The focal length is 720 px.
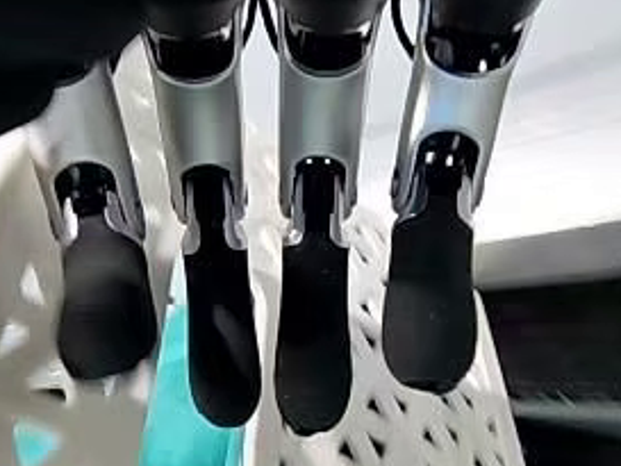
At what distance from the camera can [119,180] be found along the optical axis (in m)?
0.10

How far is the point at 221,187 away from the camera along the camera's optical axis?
100 millimetres

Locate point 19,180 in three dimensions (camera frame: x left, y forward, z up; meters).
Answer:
(0.045, 0.110, 0.008)

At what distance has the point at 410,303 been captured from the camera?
0.358ft

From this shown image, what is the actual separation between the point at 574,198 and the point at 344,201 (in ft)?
0.54

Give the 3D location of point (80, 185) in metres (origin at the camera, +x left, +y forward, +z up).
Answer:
(0.030, 0.095, 0.006)

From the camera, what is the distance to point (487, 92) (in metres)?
0.11

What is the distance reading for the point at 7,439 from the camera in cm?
9.2

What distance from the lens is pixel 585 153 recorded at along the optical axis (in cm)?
26.5

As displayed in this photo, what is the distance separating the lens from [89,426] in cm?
10.5

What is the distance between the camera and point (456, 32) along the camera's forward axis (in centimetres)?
9.6

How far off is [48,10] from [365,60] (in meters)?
0.06

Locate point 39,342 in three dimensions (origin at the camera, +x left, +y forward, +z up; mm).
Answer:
(41, 104, -16)

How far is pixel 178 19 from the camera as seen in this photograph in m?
0.08

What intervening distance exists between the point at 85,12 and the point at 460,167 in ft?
0.23
